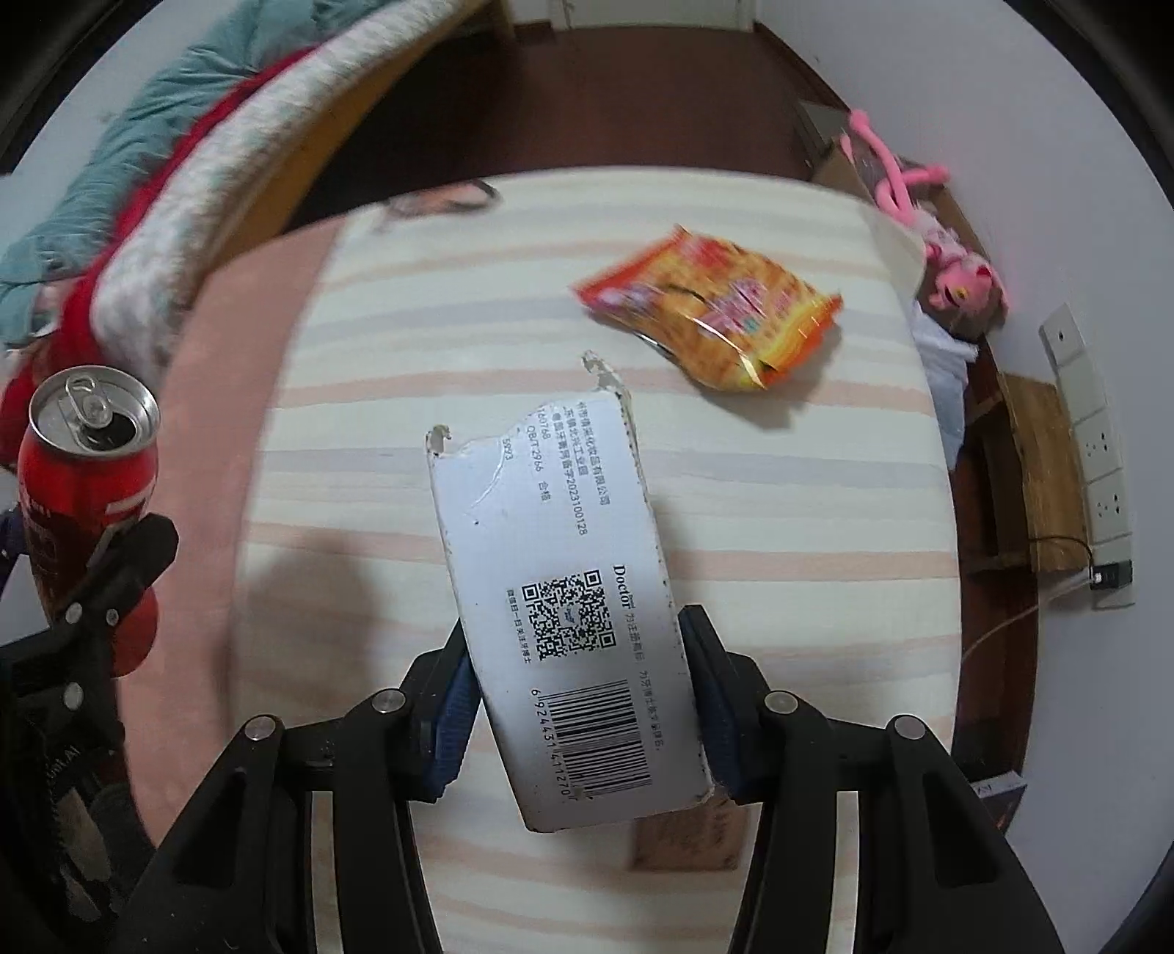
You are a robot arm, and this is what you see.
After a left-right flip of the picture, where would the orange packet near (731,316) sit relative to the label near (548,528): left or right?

left

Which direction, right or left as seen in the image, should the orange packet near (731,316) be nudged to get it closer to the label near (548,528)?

left

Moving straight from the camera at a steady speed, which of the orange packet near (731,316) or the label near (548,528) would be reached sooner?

the label

